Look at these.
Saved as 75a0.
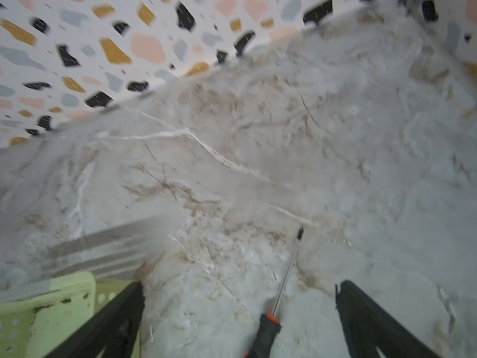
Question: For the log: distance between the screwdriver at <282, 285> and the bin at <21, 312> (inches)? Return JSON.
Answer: {"estimate_in": 15.2}

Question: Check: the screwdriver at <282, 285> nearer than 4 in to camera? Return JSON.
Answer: {"estimate": false}

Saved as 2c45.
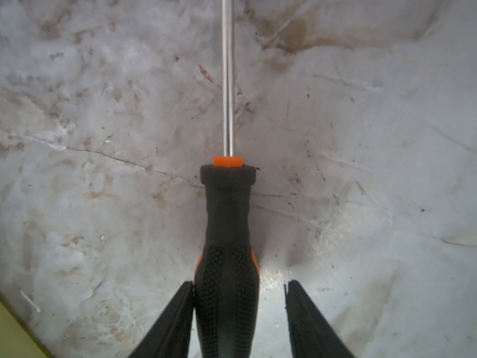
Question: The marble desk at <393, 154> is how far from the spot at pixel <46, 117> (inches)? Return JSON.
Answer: {"estimate_in": 7.0}

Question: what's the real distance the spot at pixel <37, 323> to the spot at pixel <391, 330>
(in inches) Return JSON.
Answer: {"estimate_in": 8.7}

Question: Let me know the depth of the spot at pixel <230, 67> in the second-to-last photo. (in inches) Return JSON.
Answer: {"estimate_in": 15.7}

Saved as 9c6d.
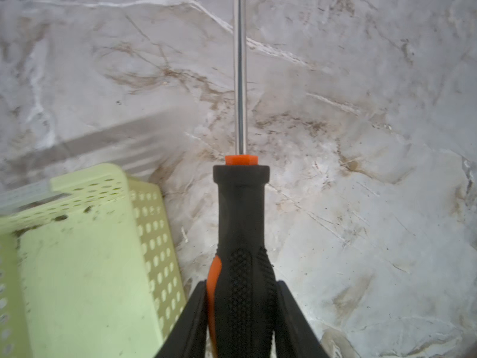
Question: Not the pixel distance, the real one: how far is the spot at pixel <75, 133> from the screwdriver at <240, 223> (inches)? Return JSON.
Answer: {"estimate_in": 11.3}

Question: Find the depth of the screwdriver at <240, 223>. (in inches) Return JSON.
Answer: {"estimate_in": 3.2}

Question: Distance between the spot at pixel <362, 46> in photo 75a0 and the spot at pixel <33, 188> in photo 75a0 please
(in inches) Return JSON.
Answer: {"estimate_in": 26.7}

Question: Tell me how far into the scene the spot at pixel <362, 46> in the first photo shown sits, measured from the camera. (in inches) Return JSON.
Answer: {"estimate_in": 13.1}

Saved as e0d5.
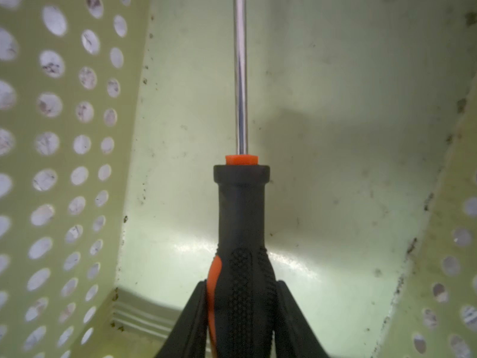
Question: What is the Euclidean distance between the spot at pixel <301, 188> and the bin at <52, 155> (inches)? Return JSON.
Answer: {"estimate_in": 5.0}

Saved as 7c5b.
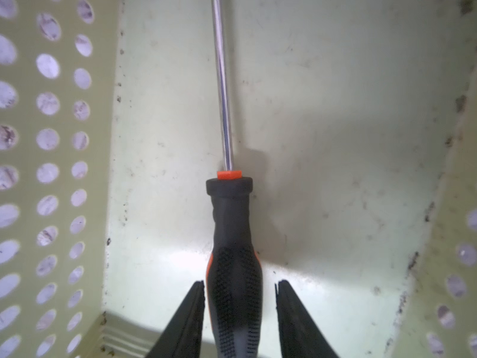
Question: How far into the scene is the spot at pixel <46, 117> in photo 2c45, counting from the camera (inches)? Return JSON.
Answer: {"estimate_in": 4.3}

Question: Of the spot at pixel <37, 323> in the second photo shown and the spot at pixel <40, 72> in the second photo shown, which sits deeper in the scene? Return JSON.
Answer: {"estimate": "spot at pixel <37, 323> in the second photo shown"}

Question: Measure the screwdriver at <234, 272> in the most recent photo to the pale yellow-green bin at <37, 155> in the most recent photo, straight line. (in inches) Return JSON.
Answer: {"estimate_in": 4.0}

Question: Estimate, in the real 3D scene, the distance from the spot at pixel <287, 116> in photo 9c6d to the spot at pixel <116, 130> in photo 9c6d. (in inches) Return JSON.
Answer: {"estimate_in": 8.6}

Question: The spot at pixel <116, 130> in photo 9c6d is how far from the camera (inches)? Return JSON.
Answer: {"estimate_in": 10.2}

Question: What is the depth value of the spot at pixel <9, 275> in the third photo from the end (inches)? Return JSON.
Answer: {"estimate_in": 9.3}

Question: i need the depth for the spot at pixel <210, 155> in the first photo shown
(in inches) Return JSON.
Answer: {"estimate_in": 13.3}

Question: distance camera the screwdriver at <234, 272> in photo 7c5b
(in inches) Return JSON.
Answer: {"estimate_in": 3.8}

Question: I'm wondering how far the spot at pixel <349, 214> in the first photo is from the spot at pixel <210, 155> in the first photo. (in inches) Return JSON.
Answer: {"estimate_in": 8.7}

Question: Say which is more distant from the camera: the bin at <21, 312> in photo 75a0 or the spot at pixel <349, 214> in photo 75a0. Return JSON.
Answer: {"estimate": "bin at <21, 312> in photo 75a0"}

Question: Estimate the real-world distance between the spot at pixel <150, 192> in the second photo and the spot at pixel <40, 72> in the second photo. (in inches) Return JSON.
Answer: {"estimate_in": 3.2}

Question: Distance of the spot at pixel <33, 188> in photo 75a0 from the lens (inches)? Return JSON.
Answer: {"estimate_in": 16.5}

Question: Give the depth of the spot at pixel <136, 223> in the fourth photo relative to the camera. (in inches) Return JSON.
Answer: {"estimate_in": 5.6}

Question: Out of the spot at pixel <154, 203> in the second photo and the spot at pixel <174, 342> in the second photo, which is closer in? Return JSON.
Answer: {"estimate": "spot at pixel <174, 342> in the second photo"}

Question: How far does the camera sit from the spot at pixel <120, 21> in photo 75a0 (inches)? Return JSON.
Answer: {"estimate_in": 13.4}

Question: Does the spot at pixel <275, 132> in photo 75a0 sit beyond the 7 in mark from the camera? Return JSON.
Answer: {"estimate": true}

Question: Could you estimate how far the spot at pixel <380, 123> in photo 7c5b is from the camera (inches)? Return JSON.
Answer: {"estimate_in": 4.1}

